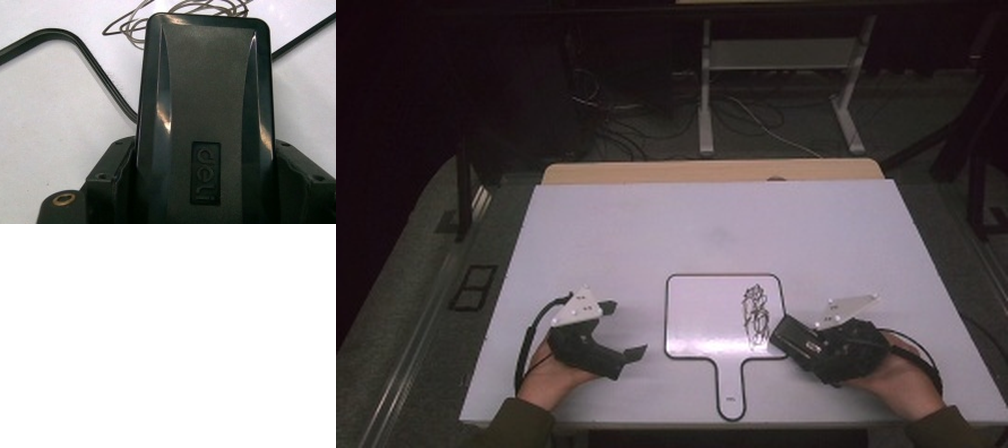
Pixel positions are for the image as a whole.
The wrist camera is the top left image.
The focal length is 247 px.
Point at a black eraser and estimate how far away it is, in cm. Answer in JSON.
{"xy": [204, 140], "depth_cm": 7.5}
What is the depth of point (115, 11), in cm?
13.7
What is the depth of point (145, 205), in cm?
7.1
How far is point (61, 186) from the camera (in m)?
0.11
